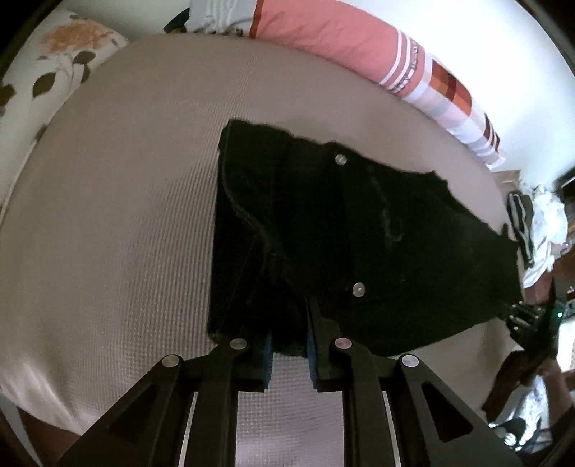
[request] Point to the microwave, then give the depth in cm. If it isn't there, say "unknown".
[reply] unknown
[request] Find the beige-sheeted bed and give the pixel. If it isn't there, say "unknown".
[reply] (x=125, y=215)
[request] please estimate depth for the point at (x=429, y=341)
[reply] 16 cm
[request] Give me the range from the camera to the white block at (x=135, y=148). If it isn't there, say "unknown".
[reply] unknown
